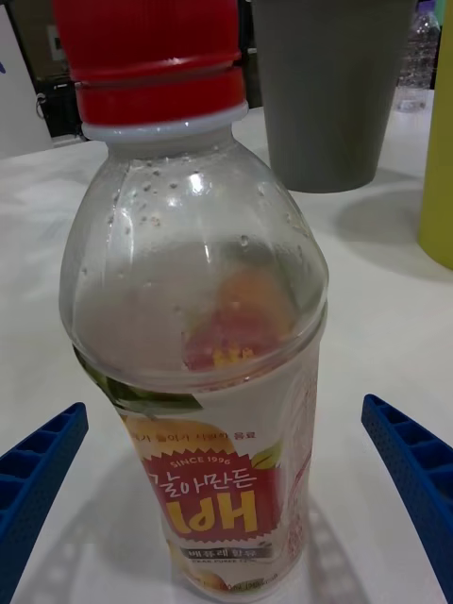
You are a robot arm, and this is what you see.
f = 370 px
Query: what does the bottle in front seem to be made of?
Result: it looks like it's made of clear plastic.
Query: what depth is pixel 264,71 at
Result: 46.2 cm.
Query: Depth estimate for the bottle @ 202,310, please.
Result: 7.4 cm.
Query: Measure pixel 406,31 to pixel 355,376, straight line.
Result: 41.1 cm.
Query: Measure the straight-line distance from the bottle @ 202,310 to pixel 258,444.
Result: 4.0 cm.
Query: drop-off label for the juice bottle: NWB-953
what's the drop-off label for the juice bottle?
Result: it's NWB-953.
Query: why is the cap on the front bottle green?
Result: it's not green, the cap is red.
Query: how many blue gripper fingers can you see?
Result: there are two blue gripper fingers.
